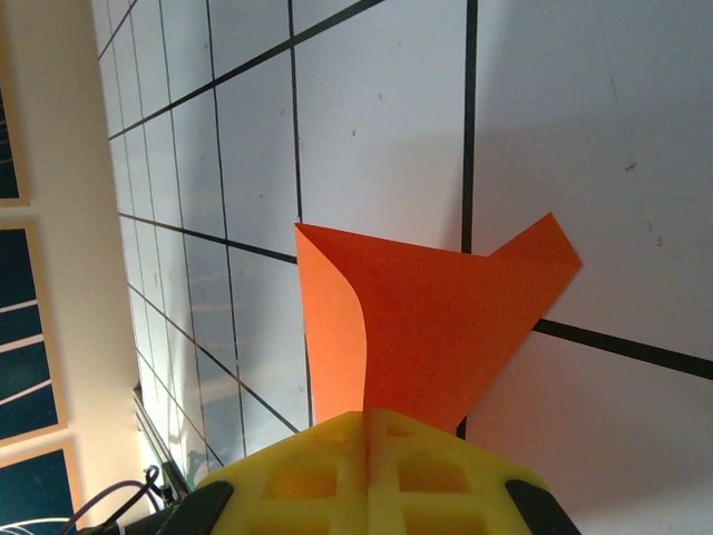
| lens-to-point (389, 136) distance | 15.4 centimeters |
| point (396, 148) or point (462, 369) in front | Point (462, 369) |
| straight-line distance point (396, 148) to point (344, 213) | 4.0 centimeters |
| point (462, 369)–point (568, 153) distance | 5.9 centimeters |
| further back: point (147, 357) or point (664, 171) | Point (147, 357) |
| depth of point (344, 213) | 18.2 centimeters |
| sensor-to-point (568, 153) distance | 10.5 centimeters |
